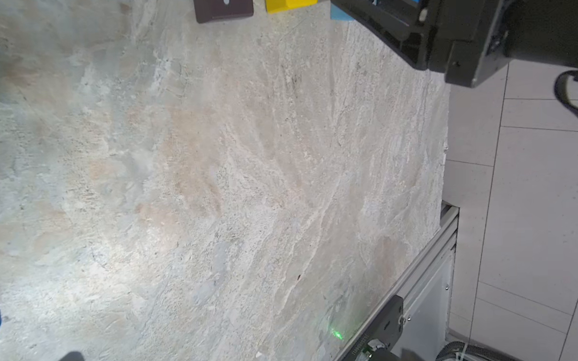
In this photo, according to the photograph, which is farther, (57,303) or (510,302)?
(510,302)

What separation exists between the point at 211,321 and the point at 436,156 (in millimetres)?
381

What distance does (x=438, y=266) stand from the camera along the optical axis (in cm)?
58.0

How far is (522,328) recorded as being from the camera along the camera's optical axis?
63.8 cm

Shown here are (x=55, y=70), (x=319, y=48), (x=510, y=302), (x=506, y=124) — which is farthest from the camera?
(x=510, y=302)

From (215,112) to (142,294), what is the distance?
10.8 cm

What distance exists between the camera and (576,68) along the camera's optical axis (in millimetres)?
163

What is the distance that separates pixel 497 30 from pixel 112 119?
7.26 inches

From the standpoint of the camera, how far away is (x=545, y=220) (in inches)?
21.48

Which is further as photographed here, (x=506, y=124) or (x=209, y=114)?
(x=506, y=124)

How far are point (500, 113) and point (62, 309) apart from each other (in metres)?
0.58

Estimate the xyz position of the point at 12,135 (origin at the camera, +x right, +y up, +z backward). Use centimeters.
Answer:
(-11.2, 1.7, -11.5)

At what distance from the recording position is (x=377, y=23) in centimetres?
19.3

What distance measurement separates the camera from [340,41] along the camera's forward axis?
26.3 centimetres

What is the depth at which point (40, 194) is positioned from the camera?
127 mm

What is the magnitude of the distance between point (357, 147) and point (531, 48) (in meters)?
0.16

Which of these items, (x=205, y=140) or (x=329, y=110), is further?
(x=329, y=110)

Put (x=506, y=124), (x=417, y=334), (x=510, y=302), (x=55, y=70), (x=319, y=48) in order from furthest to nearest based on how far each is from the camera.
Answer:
(x=510, y=302) → (x=417, y=334) → (x=506, y=124) → (x=319, y=48) → (x=55, y=70)

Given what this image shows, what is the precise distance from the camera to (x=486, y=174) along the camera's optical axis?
22.36 inches

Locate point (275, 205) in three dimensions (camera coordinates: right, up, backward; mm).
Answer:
(-13, -18, -247)

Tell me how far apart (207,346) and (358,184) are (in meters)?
0.20

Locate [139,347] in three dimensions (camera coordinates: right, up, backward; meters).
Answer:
(-0.090, -0.094, -0.182)

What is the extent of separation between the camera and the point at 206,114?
7.22 inches
